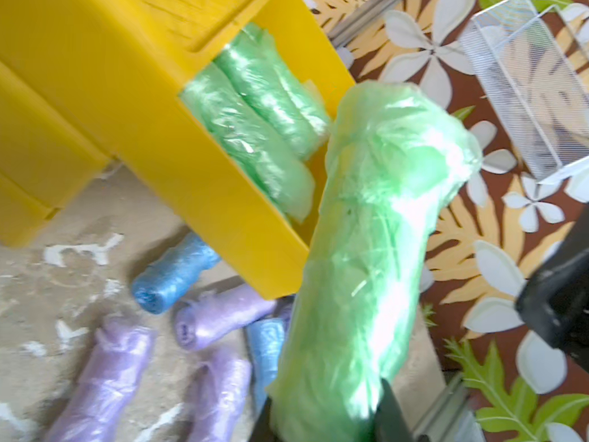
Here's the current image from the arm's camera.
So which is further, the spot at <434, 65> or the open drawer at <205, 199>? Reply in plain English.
Given the spot at <434, 65> and the open drawer at <205, 199>, the farther one from the lens is the spot at <434, 65>.
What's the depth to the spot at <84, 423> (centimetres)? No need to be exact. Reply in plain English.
The camera is separated from the spot at <84, 423> by 27 centimetres.
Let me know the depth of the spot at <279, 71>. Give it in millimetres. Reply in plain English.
The range from the camera to the spot at <279, 71> is 287 millimetres.
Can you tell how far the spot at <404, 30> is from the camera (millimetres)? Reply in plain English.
Measured from the camera, the spot at <404, 30> is 784 millimetres away.
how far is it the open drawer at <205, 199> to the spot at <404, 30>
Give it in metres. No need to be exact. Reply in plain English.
As the crow flies, the open drawer at <205, 199> to the spot at <404, 30> is 0.75 metres.
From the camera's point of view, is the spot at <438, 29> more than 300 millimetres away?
yes
